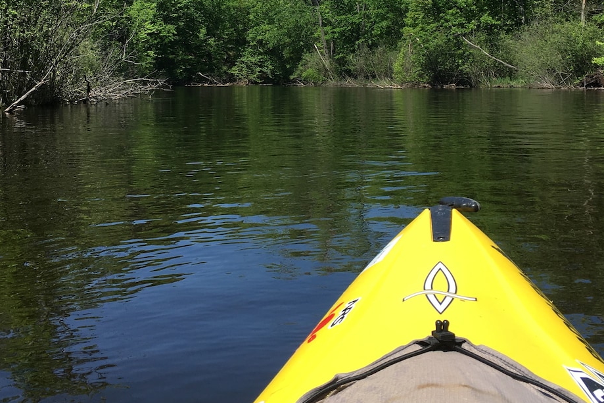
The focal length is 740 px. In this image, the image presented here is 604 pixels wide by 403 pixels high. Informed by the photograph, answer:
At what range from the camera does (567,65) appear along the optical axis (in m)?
41.6

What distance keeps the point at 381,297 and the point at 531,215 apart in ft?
17.8

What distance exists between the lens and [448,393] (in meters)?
2.40

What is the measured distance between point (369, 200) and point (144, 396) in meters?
5.65

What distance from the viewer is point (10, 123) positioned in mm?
20675

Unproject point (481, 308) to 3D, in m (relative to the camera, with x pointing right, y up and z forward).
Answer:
(0.77, -0.46, 3.18)

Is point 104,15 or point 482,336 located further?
point 104,15

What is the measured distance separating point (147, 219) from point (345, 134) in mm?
10070

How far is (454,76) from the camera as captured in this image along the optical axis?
5160 centimetres

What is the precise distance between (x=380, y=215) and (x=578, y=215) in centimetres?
220

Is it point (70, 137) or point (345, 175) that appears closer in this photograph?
point (345, 175)

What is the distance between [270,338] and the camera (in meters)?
4.87

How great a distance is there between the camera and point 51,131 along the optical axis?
733 inches

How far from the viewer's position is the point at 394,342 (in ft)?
9.57

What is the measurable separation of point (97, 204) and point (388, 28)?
5288 cm

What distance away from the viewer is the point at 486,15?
5091 cm

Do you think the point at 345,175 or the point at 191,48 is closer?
the point at 345,175

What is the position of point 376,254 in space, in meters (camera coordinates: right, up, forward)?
(0.68, -0.48, 6.77)

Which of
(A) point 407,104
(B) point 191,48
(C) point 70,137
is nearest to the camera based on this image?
(C) point 70,137

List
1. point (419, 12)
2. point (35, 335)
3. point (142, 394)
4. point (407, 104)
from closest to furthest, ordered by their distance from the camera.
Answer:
point (142, 394) → point (35, 335) → point (407, 104) → point (419, 12)

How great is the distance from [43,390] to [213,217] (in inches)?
181

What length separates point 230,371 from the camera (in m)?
4.39

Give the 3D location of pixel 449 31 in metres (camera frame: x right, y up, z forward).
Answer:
(10.38, 11.95, 51.79)
